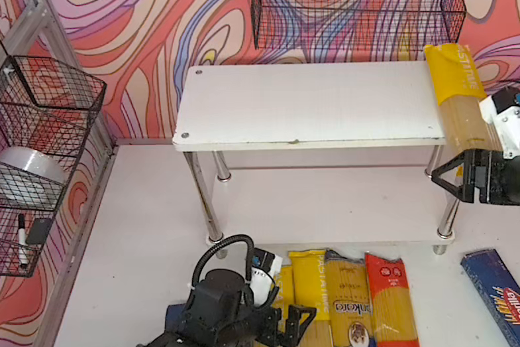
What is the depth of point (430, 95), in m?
0.814
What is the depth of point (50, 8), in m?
0.976
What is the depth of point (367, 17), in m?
1.044
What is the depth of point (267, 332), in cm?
75.9
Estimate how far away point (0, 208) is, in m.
0.767
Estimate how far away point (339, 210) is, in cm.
102.2
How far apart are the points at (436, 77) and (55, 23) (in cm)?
76.9
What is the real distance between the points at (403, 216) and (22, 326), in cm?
76.6
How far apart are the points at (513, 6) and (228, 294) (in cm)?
82.8
